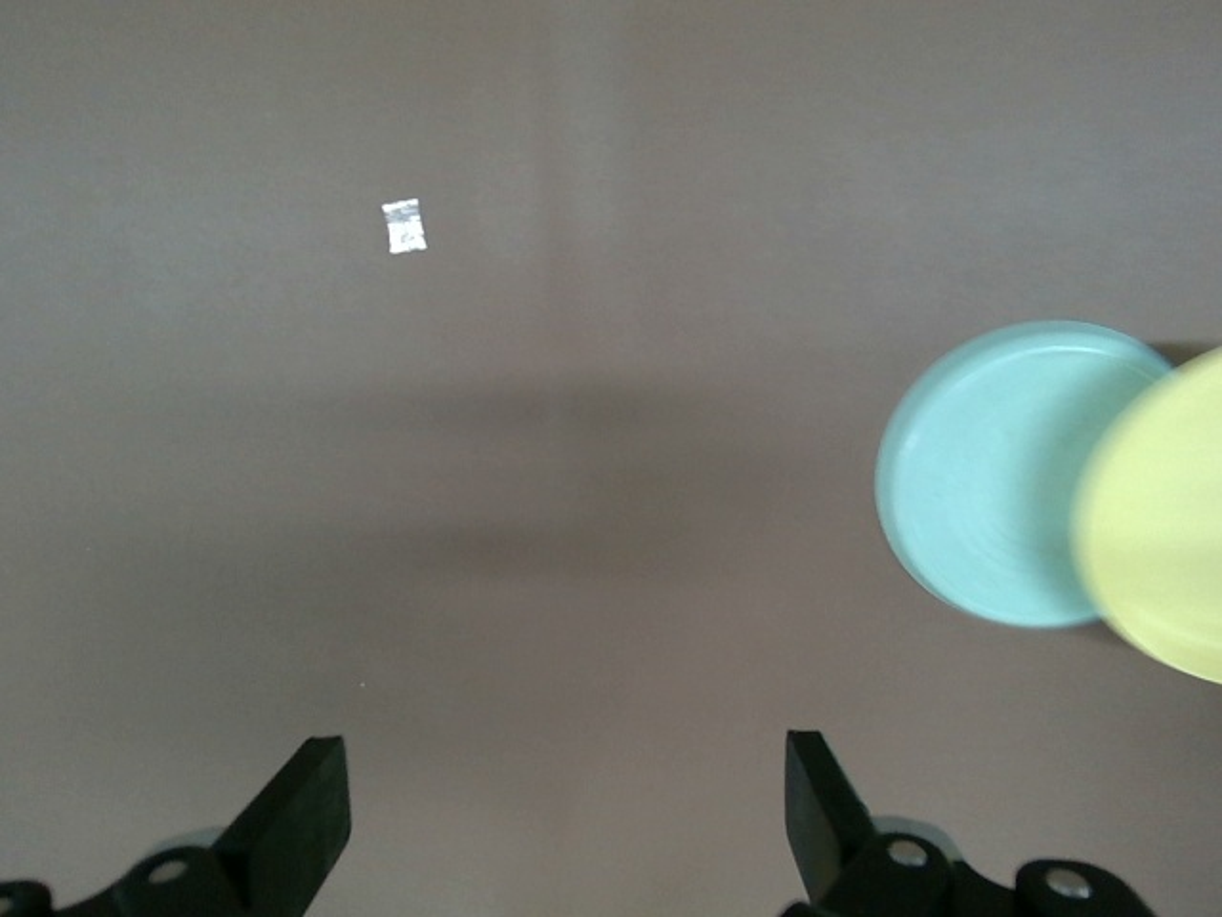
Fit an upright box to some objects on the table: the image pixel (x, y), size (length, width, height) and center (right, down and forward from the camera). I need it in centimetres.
1. light blue plate: [980, 463], [17.2, 13.3, 2.0], [22.2, 1.0, 41.4] cm

